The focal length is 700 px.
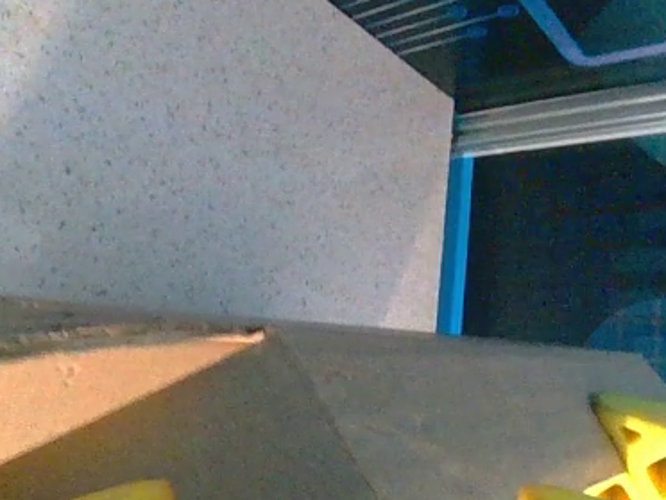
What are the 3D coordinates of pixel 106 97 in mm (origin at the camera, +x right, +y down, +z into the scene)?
(-137, -92, 424)

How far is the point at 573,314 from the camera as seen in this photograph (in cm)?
70.8

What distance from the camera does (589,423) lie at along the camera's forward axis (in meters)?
0.201

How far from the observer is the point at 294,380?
11.8 centimetres

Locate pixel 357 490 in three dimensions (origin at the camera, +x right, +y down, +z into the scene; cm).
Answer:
(0.4, 3.6, 10.3)

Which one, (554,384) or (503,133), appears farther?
(503,133)

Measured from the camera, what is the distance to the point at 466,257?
79.5 cm

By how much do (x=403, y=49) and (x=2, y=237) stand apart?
0.427 metres

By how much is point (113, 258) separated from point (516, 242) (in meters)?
0.478

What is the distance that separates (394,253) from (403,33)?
0.204m

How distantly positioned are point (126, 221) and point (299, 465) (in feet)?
1.153

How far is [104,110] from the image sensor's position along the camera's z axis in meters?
0.422

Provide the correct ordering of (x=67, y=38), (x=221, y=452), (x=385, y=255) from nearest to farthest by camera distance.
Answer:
(x=221, y=452) < (x=67, y=38) < (x=385, y=255)

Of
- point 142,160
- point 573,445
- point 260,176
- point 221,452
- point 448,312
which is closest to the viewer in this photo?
point 221,452

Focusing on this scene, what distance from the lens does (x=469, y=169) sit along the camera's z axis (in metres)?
0.811

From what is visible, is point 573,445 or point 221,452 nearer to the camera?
point 221,452

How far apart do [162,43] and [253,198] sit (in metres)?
0.125

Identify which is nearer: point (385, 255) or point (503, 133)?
point (385, 255)

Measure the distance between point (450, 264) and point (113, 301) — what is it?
44.2 centimetres

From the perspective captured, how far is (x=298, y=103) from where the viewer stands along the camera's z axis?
564 mm

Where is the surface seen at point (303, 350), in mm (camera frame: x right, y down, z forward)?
(-5, 18, 124)

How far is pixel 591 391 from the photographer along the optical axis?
0.715 ft

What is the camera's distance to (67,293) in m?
0.398
